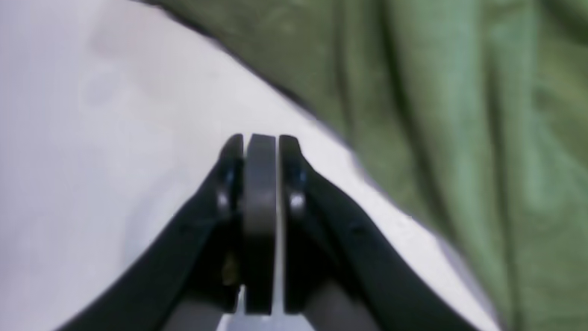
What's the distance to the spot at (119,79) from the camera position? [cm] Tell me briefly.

24 cm.

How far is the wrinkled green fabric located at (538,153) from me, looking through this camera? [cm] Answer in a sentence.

The camera is 16 cm from the wrinkled green fabric located at (538,153).

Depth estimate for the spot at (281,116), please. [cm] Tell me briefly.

21 cm from the camera.

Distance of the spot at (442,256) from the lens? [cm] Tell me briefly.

Somewhere near 18 cm.

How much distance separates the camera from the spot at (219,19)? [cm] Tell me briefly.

20 cm or so.

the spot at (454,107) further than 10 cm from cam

Yes

